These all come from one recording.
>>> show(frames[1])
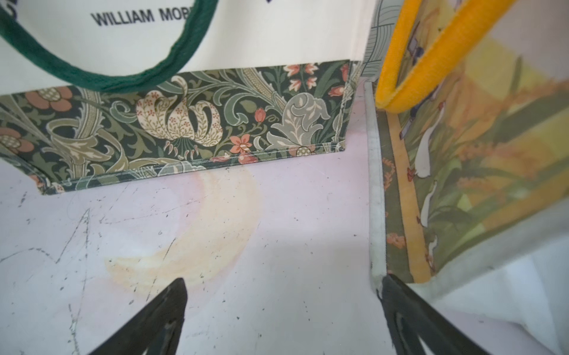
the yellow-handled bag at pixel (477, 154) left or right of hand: Right
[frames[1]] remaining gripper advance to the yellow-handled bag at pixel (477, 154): 4.1 cm
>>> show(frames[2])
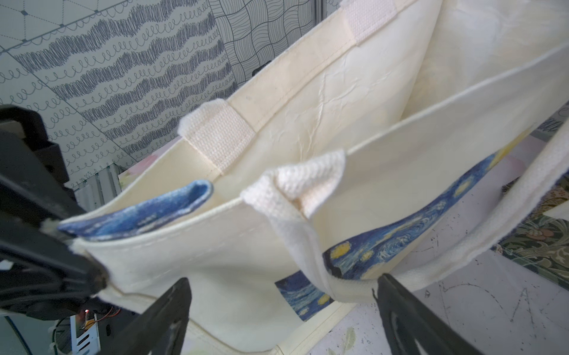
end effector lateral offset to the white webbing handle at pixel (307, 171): Right: 0.8 cm
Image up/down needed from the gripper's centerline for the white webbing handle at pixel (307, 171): Up
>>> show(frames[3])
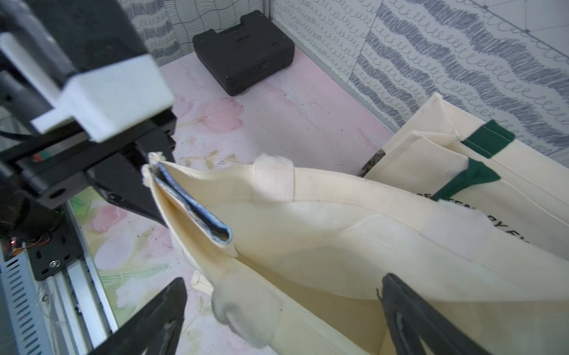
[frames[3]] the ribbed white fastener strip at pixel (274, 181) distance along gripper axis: 9.1 cm
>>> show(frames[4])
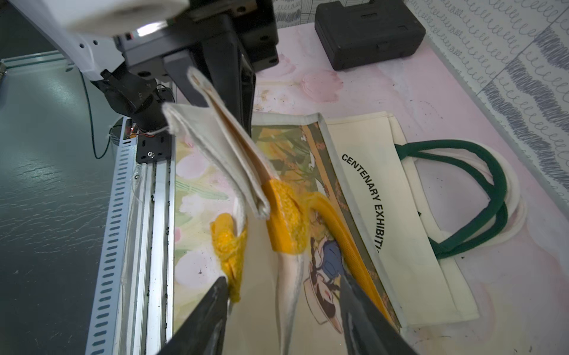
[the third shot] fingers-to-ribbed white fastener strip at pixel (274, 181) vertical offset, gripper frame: Up: 0.4 cm
